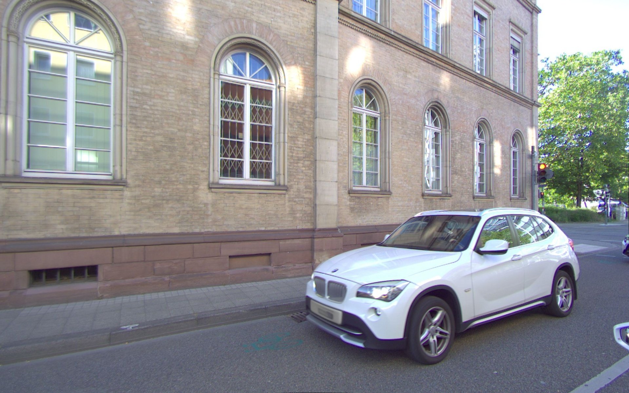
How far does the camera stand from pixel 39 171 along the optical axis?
4941 millimetres

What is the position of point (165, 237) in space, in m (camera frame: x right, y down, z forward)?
(-2.60, 0.64, 5.55)

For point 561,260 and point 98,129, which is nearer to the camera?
point 561,260

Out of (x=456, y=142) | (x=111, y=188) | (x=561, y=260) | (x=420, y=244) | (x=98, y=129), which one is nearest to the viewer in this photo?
(x=420, y=244)

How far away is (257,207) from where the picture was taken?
21.0 feet

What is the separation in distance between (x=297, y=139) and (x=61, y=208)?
4.19 metres

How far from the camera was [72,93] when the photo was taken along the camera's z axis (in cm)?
541

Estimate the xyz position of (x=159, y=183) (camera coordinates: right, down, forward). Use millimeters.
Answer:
(-2713, -254, 5567)

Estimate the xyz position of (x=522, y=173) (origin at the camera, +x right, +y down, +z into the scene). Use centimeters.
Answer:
(901, -110, 1419)

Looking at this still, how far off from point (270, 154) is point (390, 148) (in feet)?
12.0

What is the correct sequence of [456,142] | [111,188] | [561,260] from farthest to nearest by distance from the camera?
[456,142] → [111,188] → [561,260]

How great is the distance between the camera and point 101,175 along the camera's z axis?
17.5 ft

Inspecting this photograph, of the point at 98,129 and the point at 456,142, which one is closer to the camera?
the point at 98,129

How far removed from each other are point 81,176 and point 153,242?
146 cm

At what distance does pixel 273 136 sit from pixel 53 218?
3.91 metres

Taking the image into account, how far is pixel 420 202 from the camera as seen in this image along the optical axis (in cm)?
969

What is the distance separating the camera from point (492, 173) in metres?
12.5

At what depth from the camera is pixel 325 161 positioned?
7.00 meters

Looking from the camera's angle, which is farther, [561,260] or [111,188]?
[111,188]

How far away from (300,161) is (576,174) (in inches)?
1701

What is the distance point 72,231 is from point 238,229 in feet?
8.39

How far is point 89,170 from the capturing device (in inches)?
207

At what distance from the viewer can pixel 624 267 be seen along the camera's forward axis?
8146mm
